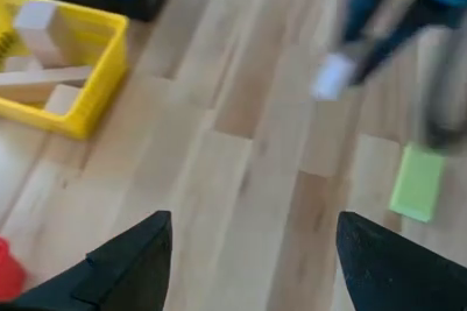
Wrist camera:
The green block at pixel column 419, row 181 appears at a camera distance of 11.8in.
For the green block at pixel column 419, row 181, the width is 1.3in.
